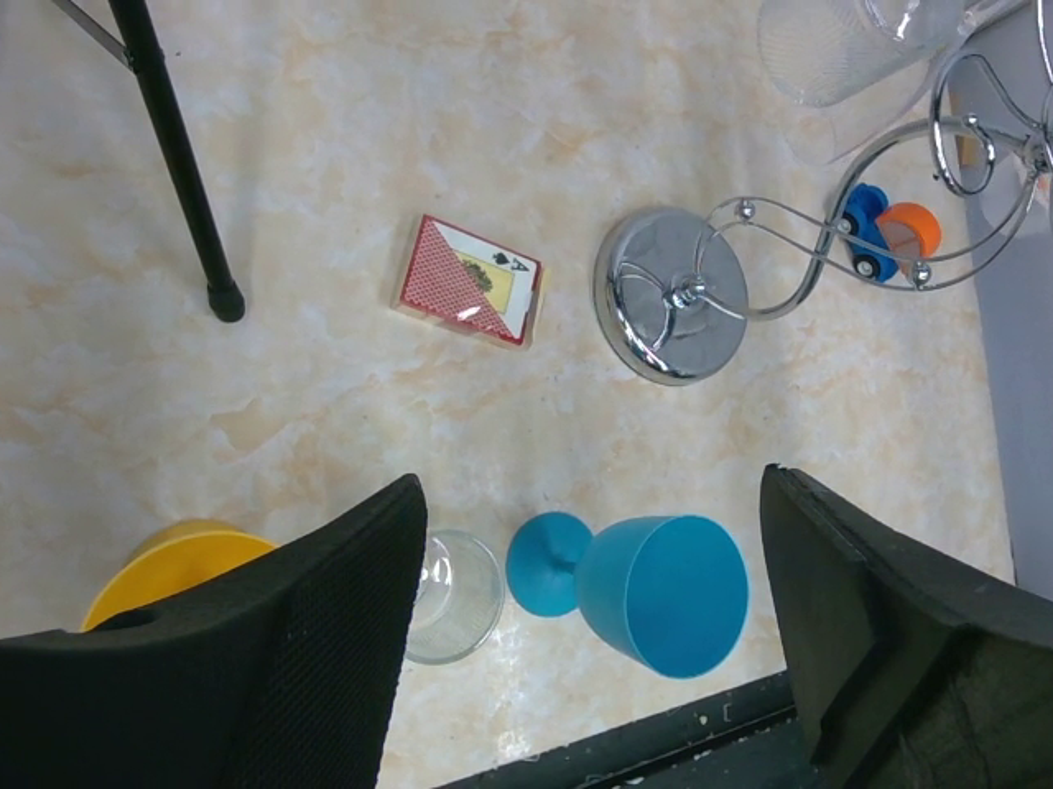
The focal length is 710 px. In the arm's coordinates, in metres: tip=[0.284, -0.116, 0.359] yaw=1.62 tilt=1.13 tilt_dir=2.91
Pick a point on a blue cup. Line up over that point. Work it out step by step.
Blue cup: pixel (660, 628)
Going straight down, the gripper lands at: (321, 513)
Offset right in the image ≈ 0.160 m
Offset up in the image ≈ -0.063 m
Image right, in the arm's axes = (cos(yaw), sin(yaw)) = (cos(1.62), sin(1.62)) = (-0.049, 0.999)
Image up, in the arm's axes = (-sin(yaw), cos(yaw)) = (-0.999, -0.049)
Move = offset right * image right + offset up * image up = 0.160 * (-0.049, 0.999) + (-0.063) * (-0.999, -0.049) = (0.055, 0.163) m
Goal = tip + move = (0.284, -0.116) + (0.055, 0.163) = (0.339, 0.047) m
Length of the move = sqrt(0.055^2 + 0.163^2) = 0.172 m
Lined up to begin with (within 0.02 m)? 0.172 >= 0.02, so no
